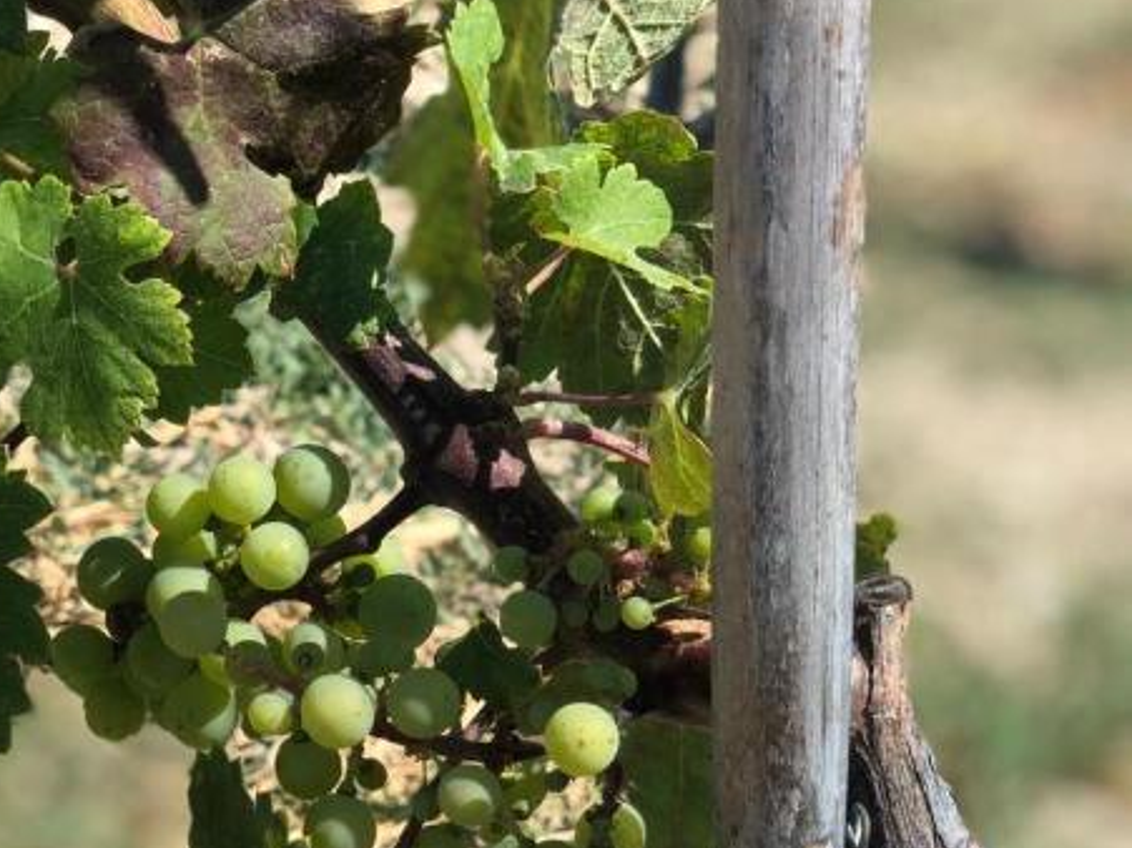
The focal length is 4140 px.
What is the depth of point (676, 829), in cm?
90.7
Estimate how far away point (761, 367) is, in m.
0.78
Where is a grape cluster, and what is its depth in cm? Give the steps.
Pixel: (377, 676)
Edge pixels: (81, 575), (618, 751)
Size in the image = √((618 - 81)² + (751 - 575)²) = 565 px
Physical size ≈ 11.2 cm
Distance = focal length · physical size / size in the image = 4140 · 11.2 / 565 = 82.1 cm
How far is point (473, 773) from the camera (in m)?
0.81
